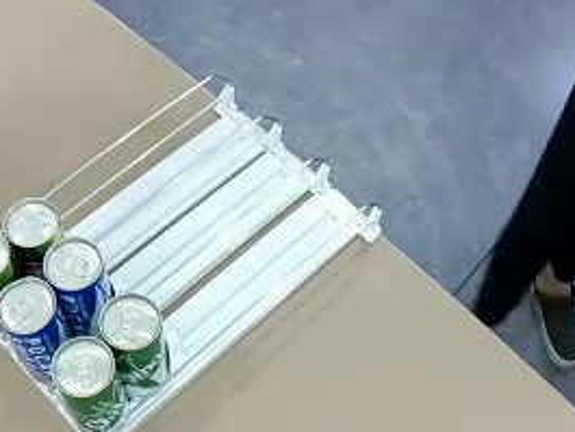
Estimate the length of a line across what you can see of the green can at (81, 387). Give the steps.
Actual size ≈ 4.7 cm
Edge pixels: (60, 394), (116, 376)
Size in pixels = √((116 − 60)² + (394 − 376)²) = 59 px
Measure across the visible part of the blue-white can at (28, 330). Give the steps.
Actual size ≈ 4.7 cm
Edge pixels: (7, 337), (61, 322)
Size in pixels = √((61 − 7)² + (337 − 322)²) = 56 px
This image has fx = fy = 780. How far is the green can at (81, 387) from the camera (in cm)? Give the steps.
Distance = focal length × actual size / size in pixels = 780 × 4.7 / 59 = 62.1 cm
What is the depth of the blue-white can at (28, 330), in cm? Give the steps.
Distance = focal length × actual size / size in pixels = 780 × 4.7 / 56 = 65.5 cm
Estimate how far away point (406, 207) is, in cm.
189.9
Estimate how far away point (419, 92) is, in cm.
204.9
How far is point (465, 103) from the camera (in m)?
2.045
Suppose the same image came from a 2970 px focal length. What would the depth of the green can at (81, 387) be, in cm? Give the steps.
Distance = focal length × actual size / size in pixels = 2970 × 4.7 / 59 = 236.6 cm
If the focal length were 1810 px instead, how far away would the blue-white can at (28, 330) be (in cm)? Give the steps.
Distance = focal length × actual size / size in pixels = 1810 × 4.7 / 56 = 151.9 cm
